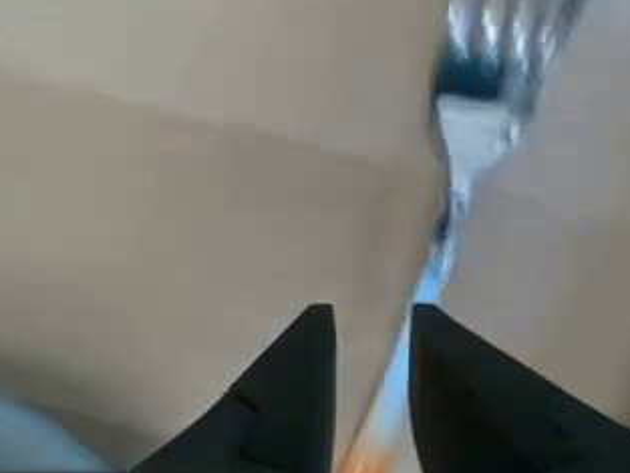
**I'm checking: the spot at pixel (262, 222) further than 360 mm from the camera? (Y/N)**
N

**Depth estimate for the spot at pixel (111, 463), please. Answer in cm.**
Depth: 18.8 cm.

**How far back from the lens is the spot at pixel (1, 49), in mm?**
155 mm or so.

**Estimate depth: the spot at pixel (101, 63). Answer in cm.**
Estimated at 15.3 cm.

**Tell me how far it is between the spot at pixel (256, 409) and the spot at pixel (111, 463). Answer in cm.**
I'd say 13.8 cm.

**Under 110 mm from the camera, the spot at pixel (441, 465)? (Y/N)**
Y

